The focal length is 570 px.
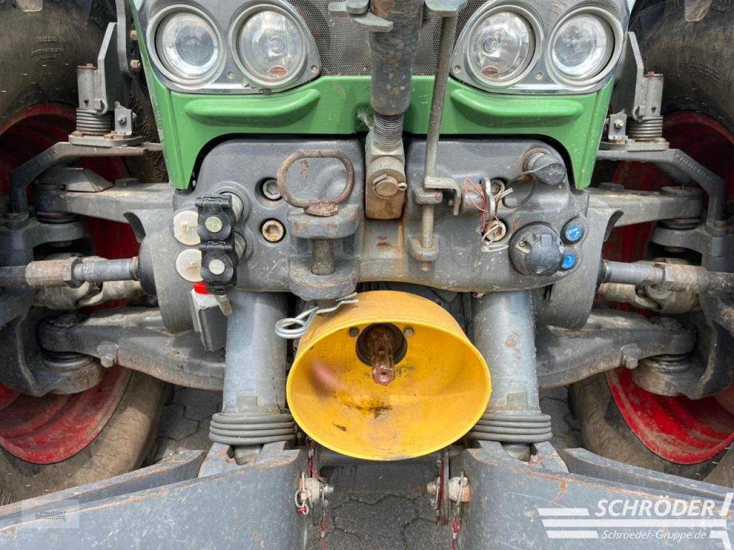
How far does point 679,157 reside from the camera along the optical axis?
68.8 inches

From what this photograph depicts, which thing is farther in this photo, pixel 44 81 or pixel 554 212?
pixel 44 81

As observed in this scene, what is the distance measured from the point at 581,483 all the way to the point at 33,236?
1750 mm

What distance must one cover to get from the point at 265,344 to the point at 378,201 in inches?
17.7

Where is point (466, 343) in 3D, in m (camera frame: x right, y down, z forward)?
(0.20, 0.13, 1.13)

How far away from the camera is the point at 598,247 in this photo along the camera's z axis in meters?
1.56

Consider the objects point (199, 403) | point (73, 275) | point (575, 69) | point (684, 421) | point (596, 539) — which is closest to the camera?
point (596, 539)

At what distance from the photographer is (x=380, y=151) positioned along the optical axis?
1132 mm

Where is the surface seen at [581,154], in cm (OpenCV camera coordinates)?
(48, -27, 130)

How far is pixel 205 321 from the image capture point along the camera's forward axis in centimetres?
146

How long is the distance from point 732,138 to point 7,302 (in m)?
2.21

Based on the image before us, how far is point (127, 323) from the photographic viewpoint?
198 cm

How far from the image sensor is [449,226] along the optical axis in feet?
4.19

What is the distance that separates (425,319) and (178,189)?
657 mm

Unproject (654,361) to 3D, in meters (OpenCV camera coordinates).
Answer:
(1.00, 0.30, 2.01)

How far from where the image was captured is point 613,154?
1.70 meters

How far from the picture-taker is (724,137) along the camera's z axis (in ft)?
6.17

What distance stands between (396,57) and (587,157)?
601 millimetres

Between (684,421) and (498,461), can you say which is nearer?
(498,461)

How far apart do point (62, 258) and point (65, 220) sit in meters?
0.14

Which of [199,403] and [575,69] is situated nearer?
[575,69]

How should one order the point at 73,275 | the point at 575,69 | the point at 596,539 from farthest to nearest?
the point at 73,275 > the point at 575,69 > the point at 596,539

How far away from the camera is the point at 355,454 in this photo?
122cm
